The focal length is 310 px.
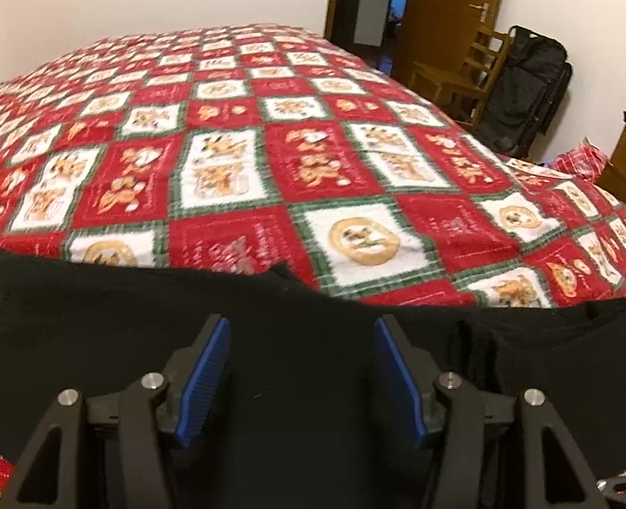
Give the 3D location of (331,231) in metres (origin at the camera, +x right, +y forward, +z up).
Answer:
(0.014, 0.235, 0.017)

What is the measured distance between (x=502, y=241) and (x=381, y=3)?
173.87 inches

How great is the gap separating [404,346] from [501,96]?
77.79 inches

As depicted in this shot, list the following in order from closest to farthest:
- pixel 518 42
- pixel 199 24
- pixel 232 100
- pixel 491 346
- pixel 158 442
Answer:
pixel 158 442 < pixel 491 346 < pixel 232 100 < pixel 518 42 < pixel 199 24

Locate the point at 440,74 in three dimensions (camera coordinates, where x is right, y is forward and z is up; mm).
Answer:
(795, 1517, 1087)

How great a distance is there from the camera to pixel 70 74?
54.9 centimetres

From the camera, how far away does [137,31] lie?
133.4 cm

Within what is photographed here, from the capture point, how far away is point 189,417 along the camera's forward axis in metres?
0.07

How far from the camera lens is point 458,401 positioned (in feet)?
0.24

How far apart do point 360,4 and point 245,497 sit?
4.45 metres

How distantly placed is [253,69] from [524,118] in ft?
5.17

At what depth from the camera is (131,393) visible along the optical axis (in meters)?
0.07

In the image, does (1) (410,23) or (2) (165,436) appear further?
(1) (410,23)

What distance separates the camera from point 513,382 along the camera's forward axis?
15.1cm

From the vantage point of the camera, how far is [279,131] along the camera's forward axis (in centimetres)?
33.5

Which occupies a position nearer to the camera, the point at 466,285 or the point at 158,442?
the point at 158,442

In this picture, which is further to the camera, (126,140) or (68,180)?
(126,140)

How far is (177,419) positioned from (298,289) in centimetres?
11.3

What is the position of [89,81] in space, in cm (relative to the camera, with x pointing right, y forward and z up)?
(-51.5, 47.8, 39.8)

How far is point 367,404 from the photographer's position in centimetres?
14.0

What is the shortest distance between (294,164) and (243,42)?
60.3 centimetres

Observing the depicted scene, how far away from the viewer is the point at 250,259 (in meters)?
0.21

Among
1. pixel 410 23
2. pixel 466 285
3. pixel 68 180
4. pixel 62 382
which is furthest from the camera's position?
pixel 410 23
